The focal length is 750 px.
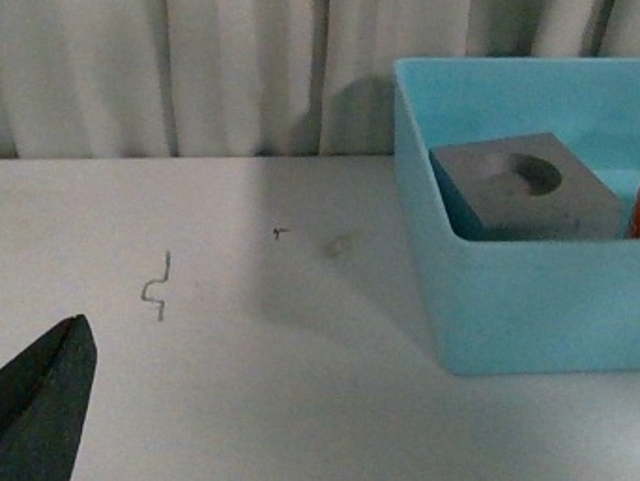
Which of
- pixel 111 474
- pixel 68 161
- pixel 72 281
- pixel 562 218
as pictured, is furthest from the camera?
pixel 68 161

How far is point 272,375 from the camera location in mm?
443

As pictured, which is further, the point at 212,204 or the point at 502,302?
the point at 212,204

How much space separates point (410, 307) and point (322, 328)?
61 millimetres

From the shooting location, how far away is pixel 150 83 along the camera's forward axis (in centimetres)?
58.5

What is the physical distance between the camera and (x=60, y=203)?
1.883 feet

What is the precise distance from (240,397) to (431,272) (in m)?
0.131

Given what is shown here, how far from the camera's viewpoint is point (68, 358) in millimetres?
93

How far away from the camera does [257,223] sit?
1.834 feet

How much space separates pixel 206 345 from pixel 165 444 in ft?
0.239

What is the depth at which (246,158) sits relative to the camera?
63.4 centimetres

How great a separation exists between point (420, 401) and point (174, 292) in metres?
0.175

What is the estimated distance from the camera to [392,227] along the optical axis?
55.8 cm

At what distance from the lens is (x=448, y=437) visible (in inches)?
16.15

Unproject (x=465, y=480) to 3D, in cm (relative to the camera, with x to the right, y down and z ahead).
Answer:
(7.3, 12.0, 38.8)

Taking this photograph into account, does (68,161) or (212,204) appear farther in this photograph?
(68,161)

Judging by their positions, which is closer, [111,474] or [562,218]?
[111,474]

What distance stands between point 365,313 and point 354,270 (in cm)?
4.3

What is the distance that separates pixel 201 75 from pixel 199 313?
200 mm

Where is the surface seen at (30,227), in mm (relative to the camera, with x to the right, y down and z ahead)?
(-213, -10, 549)

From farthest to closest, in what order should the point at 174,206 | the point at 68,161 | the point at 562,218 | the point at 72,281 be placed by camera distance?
the point at 68,161 → the point at 174,206 → the point at 72,281 → the point at 562,218

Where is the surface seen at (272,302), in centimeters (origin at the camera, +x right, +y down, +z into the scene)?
(-3.1, 3.9, 49.0)

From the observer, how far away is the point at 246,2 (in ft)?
1.766
